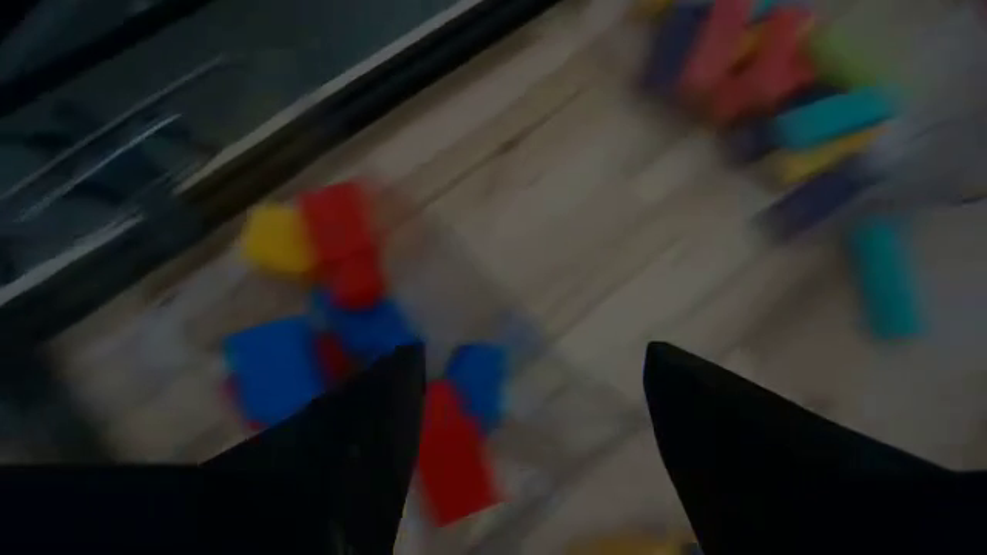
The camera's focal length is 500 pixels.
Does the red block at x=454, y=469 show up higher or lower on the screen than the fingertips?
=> lower
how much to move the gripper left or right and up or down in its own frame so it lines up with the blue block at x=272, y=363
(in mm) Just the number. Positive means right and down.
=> (-108, 51)
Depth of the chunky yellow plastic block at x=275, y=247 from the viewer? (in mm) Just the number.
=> 255
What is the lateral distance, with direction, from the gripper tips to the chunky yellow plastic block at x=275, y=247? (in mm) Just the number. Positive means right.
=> -125
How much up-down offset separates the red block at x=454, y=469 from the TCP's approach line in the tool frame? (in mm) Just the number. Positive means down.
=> 93
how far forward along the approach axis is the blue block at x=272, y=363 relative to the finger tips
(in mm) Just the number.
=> 94
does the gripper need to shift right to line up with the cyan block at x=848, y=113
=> yes
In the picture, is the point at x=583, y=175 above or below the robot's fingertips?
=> above
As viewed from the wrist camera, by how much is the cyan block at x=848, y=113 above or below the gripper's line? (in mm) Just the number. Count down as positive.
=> -49
